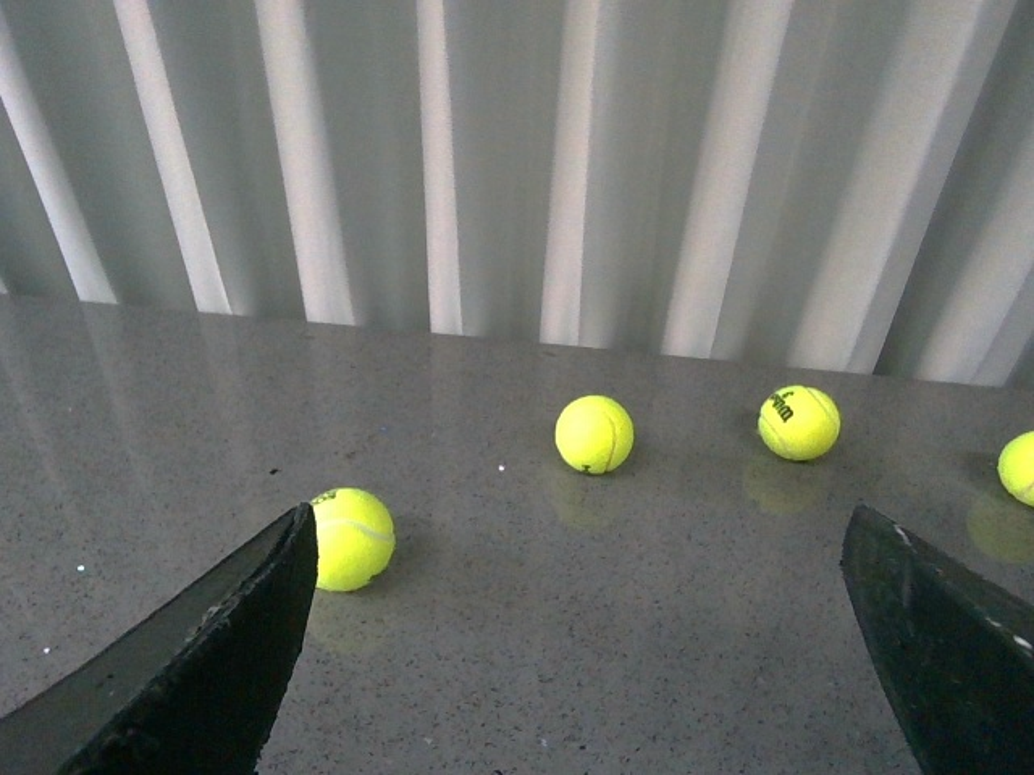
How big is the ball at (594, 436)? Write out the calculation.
Actual size ~ 6.5 cm
Edges: (594, 396), (594, 473)
Apparent size = 473 - 396 = 77 px
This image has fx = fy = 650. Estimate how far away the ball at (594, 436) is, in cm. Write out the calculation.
Distance from the camera = focal length * actual size / apparent size = 650 * 6.5 / 77 = 54.9 cm
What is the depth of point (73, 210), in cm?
76.0
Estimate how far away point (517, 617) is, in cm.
42.1
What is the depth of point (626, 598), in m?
0.441
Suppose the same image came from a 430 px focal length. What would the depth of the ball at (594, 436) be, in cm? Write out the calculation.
Distance from the camera = focal length * actual size / apparent size = 430 * 6.5 / 77 = 36.3 cm
